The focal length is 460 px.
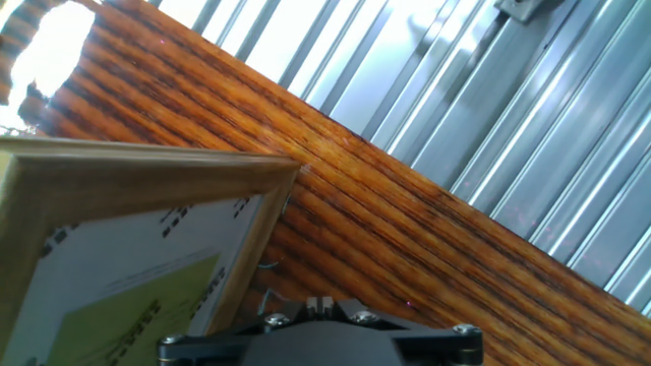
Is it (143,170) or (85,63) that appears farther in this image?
(85,63)

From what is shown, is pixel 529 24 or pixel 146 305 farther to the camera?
pixel 529 24

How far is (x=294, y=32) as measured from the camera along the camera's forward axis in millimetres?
370

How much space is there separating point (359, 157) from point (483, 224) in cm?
11.9

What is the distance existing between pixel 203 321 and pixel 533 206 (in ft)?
0.931

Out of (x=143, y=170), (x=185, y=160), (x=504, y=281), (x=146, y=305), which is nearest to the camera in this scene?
(x=143, y=170)

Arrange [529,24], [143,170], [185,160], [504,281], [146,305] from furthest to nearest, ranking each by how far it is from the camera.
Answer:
[504,281]
[529,24]
[146,305]
[185,160]
[143,170]

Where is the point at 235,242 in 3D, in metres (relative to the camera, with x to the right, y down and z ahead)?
(-0.070, 0.048, 0.347)

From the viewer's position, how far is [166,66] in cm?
37.3

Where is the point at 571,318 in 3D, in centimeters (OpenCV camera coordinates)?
(20.7, 11.9, 39.4)

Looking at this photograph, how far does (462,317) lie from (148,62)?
1.107 ft

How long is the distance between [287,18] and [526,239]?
269 mm

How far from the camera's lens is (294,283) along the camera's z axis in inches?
15.51

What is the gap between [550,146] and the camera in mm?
380

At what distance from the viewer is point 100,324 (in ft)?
0.717

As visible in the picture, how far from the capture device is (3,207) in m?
0.130

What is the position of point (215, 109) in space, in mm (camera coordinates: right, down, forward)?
(-93, -57, 377)

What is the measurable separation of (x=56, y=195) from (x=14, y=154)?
0.024m

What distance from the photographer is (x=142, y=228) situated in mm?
211

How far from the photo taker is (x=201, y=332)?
1.210 ft

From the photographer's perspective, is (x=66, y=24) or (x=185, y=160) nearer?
(x=185, y=160)

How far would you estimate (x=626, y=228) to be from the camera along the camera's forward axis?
387mm

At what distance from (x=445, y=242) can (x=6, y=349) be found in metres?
0.311
